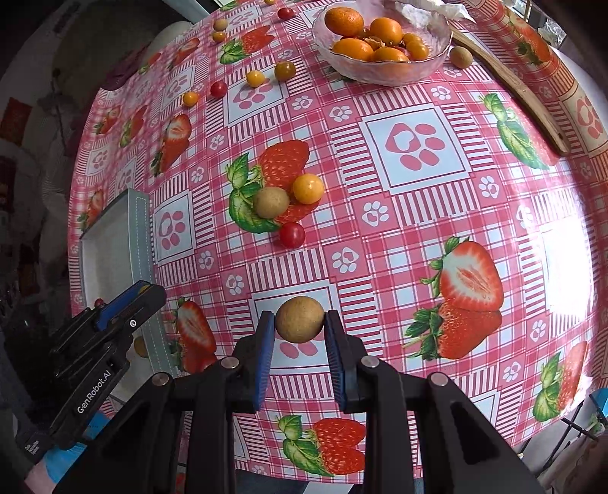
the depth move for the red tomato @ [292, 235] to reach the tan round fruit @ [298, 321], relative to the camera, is closer
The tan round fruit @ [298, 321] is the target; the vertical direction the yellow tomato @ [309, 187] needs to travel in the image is down.
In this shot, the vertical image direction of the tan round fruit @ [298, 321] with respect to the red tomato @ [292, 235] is down.
